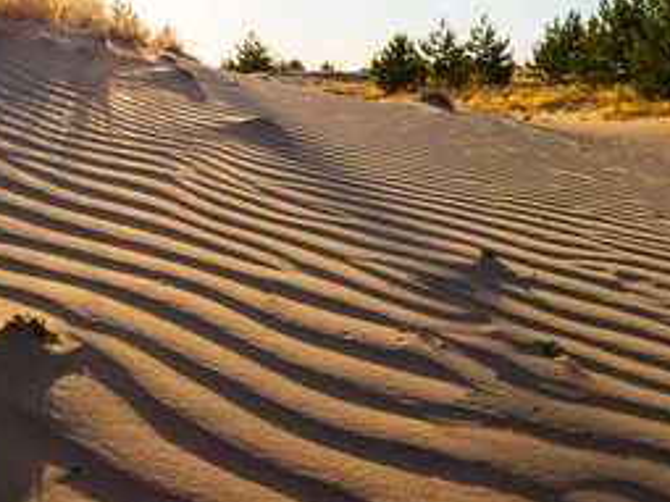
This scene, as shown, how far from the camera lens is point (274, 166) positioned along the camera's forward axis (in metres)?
3.94

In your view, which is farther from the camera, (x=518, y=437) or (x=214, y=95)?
(x=214, y=95)

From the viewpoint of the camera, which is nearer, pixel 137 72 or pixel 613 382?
pixel 613 382

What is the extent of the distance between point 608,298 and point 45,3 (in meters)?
5.82

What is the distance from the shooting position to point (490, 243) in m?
3.35

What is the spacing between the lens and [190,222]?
9.26 feet

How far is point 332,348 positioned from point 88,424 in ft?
2.55

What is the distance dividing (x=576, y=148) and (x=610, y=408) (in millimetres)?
5457

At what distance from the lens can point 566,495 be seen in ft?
5.43

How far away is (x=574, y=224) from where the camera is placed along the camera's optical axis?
397cm

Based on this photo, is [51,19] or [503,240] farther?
[51,19]

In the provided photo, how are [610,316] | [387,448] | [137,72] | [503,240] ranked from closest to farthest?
[387,448]
[610,316]
[503,240]
[137,72]

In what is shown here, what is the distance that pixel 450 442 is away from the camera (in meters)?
1.75

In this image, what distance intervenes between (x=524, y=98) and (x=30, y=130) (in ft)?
47.9

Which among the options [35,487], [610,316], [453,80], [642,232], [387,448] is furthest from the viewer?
[453,80]

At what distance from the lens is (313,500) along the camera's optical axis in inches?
58.0

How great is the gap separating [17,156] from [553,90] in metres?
20.1

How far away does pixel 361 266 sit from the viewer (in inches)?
106

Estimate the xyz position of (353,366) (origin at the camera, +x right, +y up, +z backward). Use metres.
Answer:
(0.04, -0.33, -1.98)

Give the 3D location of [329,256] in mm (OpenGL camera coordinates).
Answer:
(-35, -17, -2741)

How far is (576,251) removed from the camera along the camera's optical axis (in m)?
3.48

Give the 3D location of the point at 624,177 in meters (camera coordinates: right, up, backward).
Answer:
(2.29, 0.61, -5.72)

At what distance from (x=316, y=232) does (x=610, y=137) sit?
647 cm
